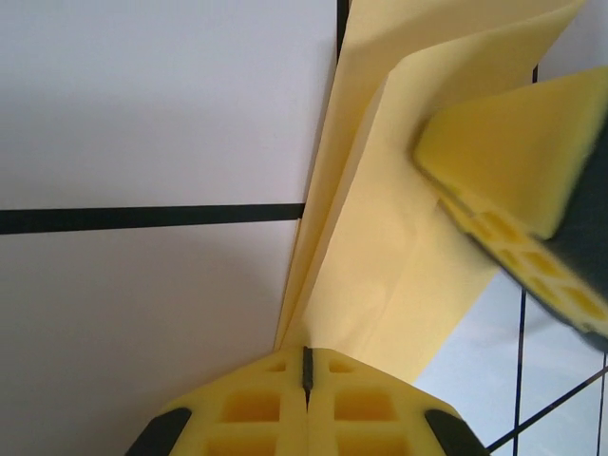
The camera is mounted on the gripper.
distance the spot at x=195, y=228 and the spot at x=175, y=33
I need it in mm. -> around 39 mm
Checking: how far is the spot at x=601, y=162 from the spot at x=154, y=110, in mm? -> around 84 mm
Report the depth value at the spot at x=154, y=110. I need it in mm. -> around 72 mm
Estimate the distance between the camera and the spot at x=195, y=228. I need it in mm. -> around 78 mm
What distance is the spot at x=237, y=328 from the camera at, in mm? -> around 85 mm
